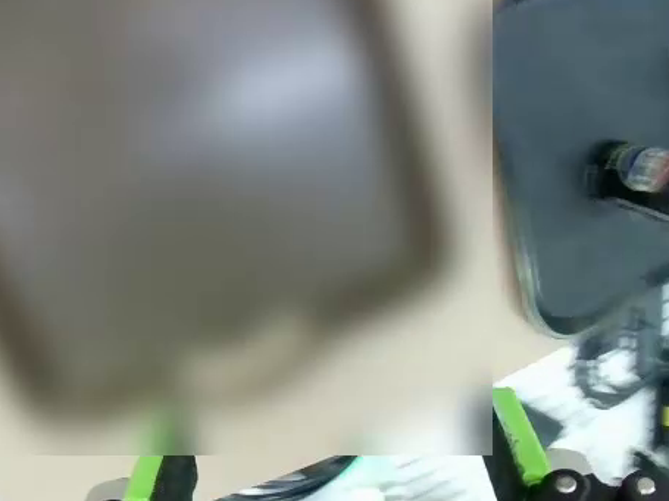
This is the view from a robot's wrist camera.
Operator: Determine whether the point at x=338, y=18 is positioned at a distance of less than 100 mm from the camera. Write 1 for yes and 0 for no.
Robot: 0
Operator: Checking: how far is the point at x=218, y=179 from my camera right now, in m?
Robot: Maybe 0.299 m.
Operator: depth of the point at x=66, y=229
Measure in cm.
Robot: 28.5 cm.
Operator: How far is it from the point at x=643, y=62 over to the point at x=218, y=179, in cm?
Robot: Estimated: 32.7 cm.
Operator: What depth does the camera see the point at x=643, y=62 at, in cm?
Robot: It's roughly 34.6 cm from the lens.
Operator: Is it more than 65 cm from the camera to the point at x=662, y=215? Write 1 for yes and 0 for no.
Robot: 0
